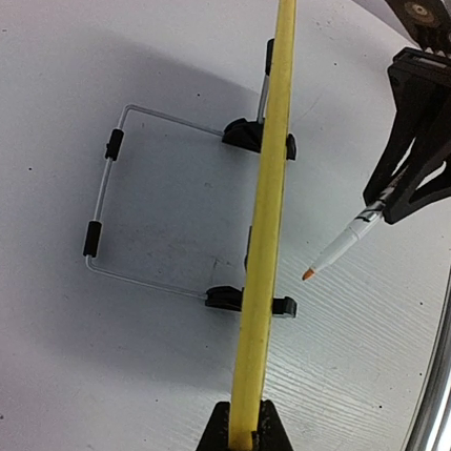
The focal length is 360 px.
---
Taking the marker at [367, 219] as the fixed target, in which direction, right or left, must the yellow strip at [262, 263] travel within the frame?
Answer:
Right
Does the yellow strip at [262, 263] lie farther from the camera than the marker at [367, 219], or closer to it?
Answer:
Closer
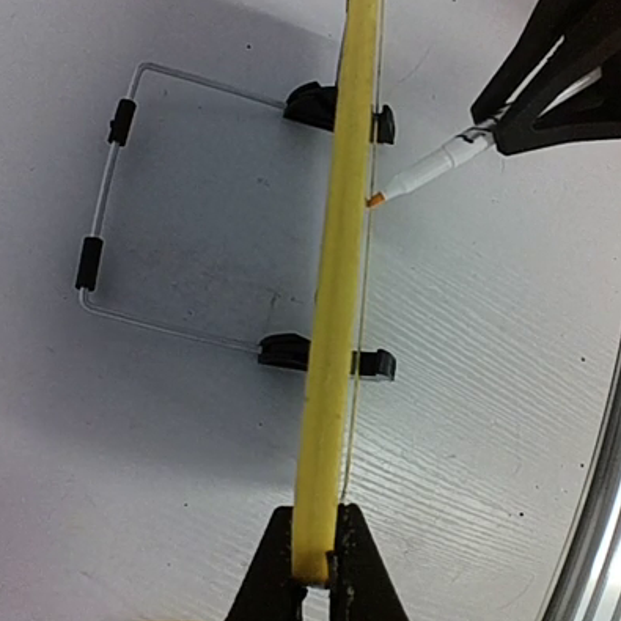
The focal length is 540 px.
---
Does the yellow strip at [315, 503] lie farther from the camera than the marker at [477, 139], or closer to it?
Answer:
Closer
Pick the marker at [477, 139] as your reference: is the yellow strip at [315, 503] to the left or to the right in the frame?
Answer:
Left
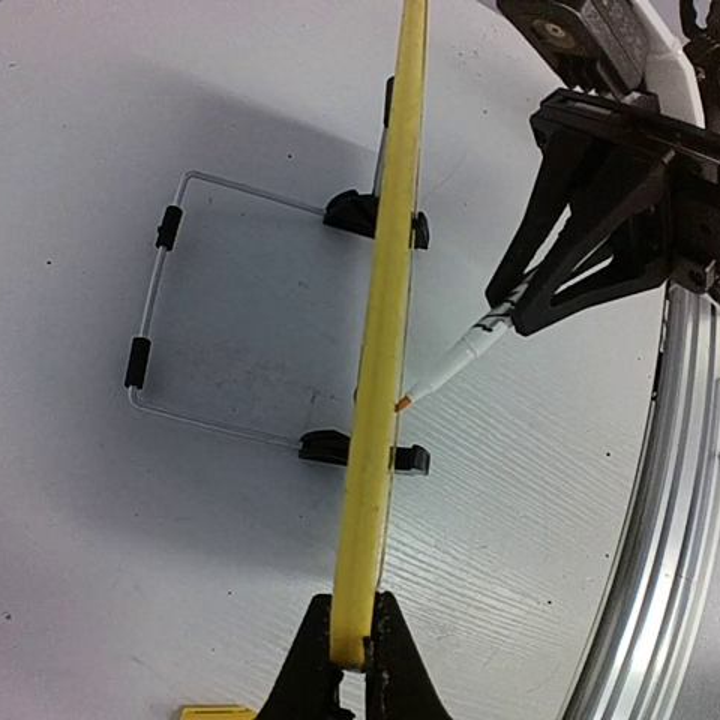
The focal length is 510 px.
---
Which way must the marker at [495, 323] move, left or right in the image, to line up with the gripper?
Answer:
Left
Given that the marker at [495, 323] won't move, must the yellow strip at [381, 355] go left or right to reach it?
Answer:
Right
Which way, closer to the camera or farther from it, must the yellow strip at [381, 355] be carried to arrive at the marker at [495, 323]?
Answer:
Farther
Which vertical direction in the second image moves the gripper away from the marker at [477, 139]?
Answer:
Down
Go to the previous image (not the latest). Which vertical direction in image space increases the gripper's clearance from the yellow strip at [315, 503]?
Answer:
Down
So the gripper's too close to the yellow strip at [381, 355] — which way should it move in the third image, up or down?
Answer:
Down
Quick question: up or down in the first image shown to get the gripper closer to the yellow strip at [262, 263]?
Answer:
Up
